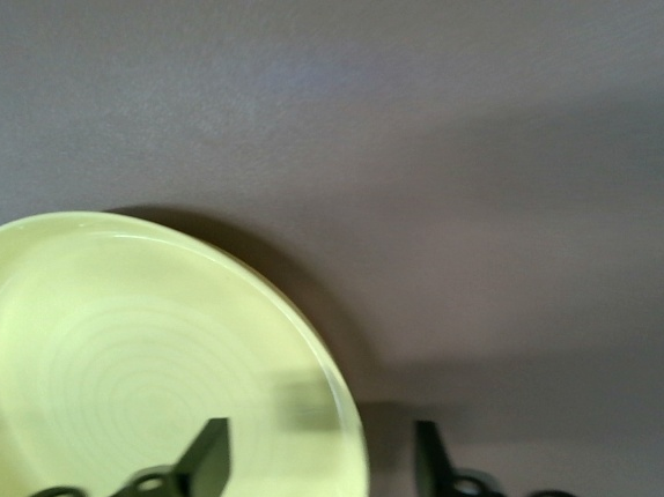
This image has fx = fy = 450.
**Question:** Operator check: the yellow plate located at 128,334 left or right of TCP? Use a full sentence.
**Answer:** To center on the yellow plate located at 128,334, the arm must translate left.

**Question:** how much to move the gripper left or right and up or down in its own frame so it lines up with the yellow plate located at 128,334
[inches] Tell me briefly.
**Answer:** Go 3.0 inches left and 1.5 inches up.

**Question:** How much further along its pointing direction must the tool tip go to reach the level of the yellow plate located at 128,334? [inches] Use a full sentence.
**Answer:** To be level with the yellow plate located at 128,334, the gripper must still advance 0.5 inches.

